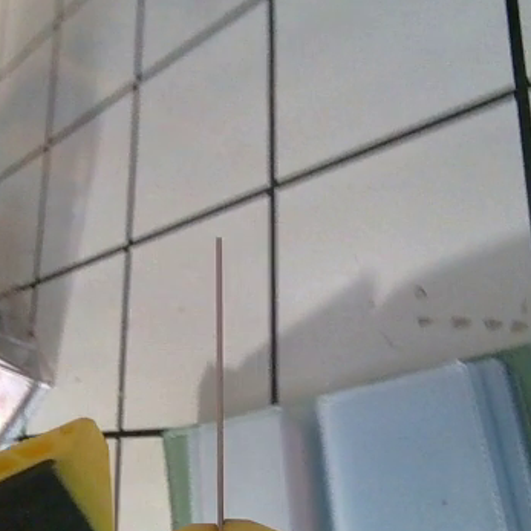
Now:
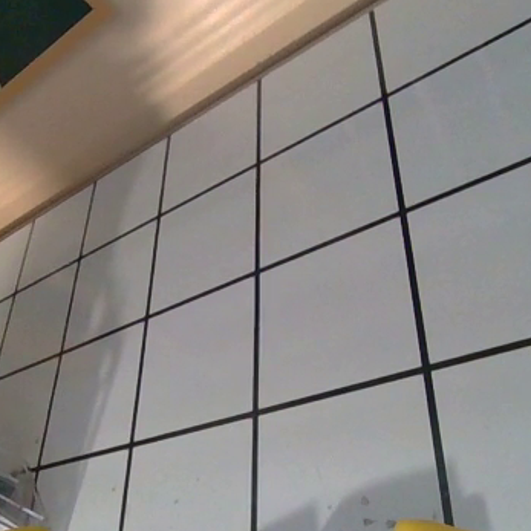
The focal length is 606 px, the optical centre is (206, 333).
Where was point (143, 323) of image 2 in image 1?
[134, 91]
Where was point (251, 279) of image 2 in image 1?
[264, 3]
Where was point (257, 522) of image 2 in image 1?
[278, 330]
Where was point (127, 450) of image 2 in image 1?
[125, 253]
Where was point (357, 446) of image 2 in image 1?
[411, 217]
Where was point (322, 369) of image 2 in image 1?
[362, 114]
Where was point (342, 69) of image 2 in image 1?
out of view
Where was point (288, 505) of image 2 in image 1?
[317, 305]
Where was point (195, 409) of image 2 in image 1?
[198, 192]
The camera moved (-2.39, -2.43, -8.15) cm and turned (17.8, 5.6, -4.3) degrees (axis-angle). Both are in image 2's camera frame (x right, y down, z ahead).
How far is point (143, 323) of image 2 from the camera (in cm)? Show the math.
Same point in image 1: (134, 91)
Lens distortion: small
With the camera's turn undone = (134, 91) rotated by (-17.8, -5.6, 4.3) degrees = (91, 282)
Shift in x = 91 - 143 = -52 px
Pixels from centre = 91 - 206 = -115 px
Depth = (focal length * move right - pixels from centre * move ahead) / shift = (606 * (-2.39) - (-115) * (-8.15)) / (-52) = (-1448.34 - 937.25) / (-52) = -2385.59 / (-52) = 45.9 cm
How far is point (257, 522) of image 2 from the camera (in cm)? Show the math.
Same point in image 1: (278, 330)
Lens distortion: small
With the camera's turn undone = (278, 330) rotated by (-17.8, -5.6, 4.3) degrees = (213, 527)
Shift in x = 213 - 257 = -44 px
Pixels from centre = 213 - 206 = 7 px
Depth = (focal length * move right - pixels from centre * move ahead) / shift = (606 * (-2.39) - 7 * (-8.15)) / (-44) = (-1448.34 - (-57.05)) / (-44) = -1391.29 / (-44) = 31.6 cm
